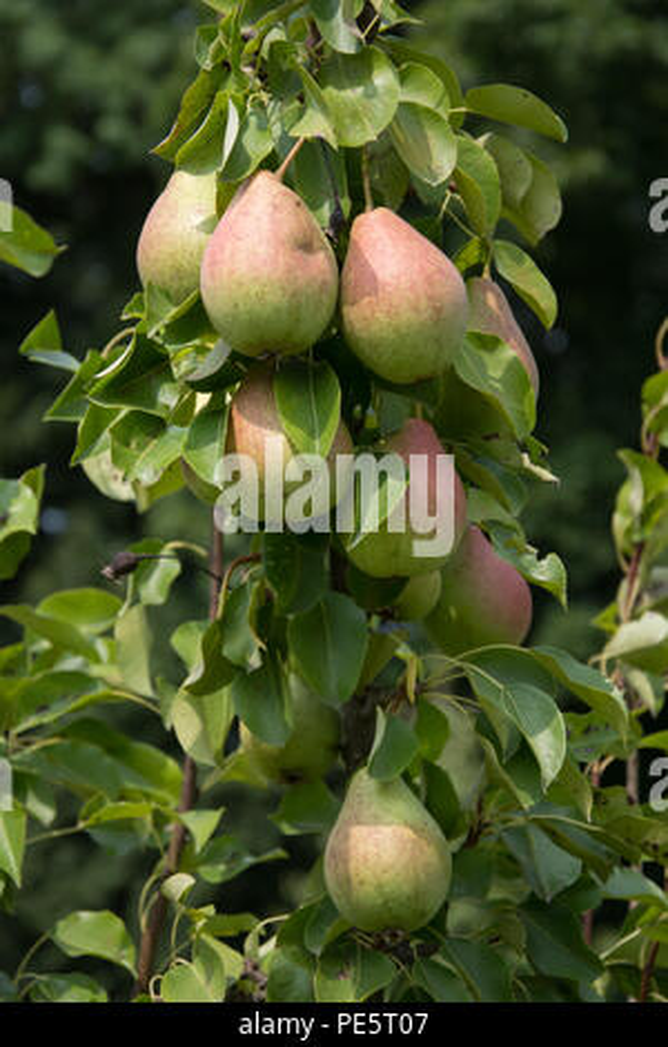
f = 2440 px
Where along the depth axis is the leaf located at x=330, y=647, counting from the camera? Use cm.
It's 130 cm away.
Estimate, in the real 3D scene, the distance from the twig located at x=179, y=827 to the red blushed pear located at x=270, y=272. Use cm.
About 46 cm apart.
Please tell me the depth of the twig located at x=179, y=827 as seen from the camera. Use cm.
It's 152 cm away.
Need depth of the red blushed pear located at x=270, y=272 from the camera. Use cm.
Its depth is about 118 cm.
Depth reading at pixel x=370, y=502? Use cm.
Pixel x=370, y=502 sits about 122 cm away.
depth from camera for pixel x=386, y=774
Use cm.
126 cm.
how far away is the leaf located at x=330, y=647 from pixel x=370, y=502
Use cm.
11 cm or so.
